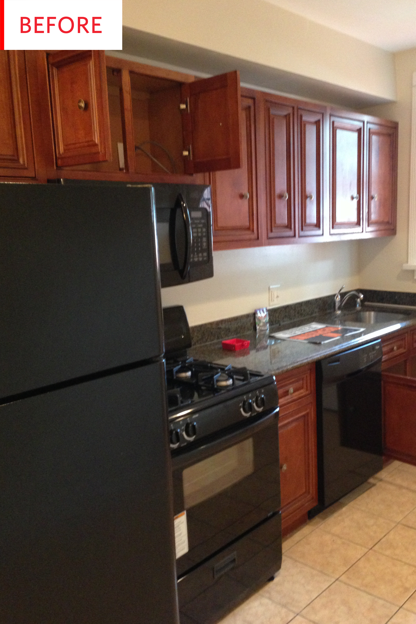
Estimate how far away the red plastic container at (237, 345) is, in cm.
264.6
